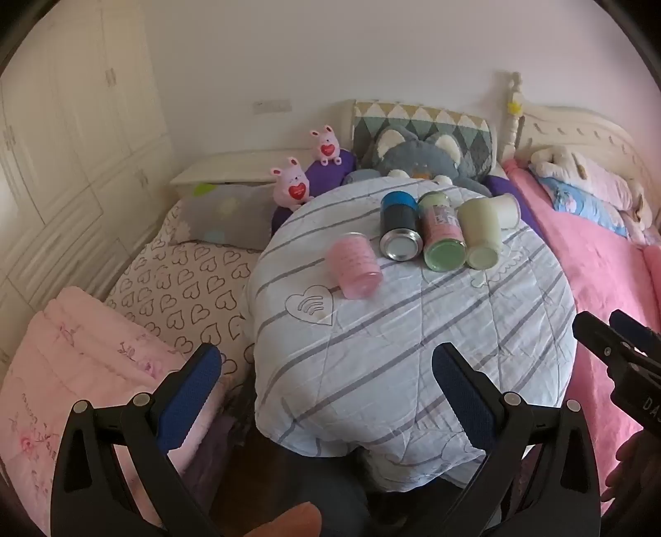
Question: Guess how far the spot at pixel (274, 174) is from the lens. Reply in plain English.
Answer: 68.4 cm from the camera.

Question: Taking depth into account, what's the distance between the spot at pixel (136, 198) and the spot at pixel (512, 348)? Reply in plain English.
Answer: Around 204.1 cm.

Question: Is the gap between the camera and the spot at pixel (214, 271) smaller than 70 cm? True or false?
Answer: false

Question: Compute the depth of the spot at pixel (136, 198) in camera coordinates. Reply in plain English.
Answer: Somewhere near 138.8 cm.

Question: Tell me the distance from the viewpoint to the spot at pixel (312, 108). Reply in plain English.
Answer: About 119.6 cm from the camera.

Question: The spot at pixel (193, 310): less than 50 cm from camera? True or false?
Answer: false

